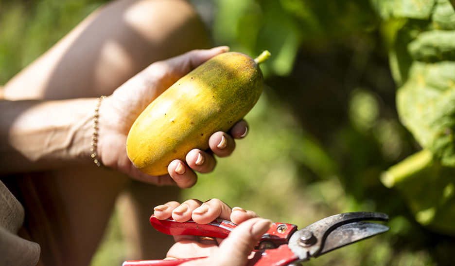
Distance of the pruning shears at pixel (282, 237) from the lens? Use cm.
39.1 centimeters
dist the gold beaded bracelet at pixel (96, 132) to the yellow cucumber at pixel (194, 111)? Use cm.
10.3 centimeters
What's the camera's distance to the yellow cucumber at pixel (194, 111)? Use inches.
16.7 inches
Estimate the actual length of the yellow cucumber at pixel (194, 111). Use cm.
13.9 centimeters
